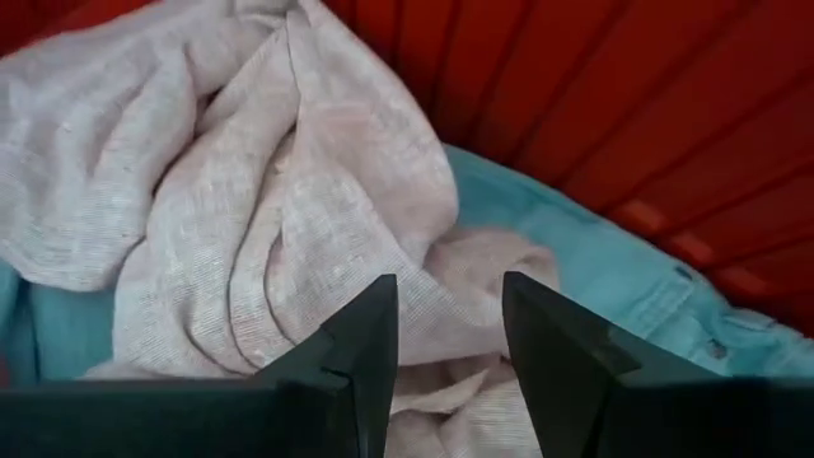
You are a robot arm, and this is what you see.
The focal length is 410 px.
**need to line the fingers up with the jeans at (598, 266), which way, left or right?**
right

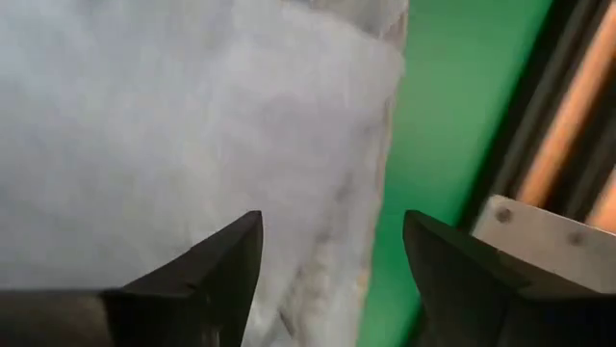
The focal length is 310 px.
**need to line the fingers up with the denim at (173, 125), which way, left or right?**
left

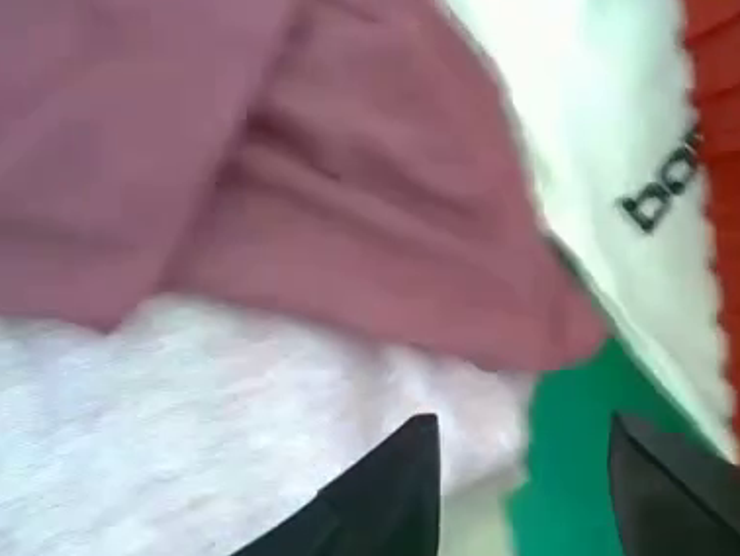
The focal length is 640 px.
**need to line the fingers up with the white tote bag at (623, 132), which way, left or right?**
right

